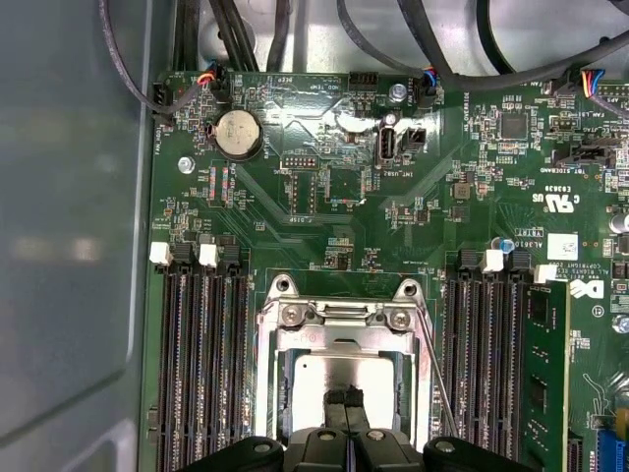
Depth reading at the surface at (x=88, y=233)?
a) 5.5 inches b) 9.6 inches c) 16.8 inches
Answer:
a)
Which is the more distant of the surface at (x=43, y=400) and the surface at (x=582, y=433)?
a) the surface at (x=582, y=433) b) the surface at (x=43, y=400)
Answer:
a)
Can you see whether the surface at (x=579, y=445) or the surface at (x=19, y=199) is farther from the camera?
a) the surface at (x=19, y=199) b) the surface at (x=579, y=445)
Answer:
b)
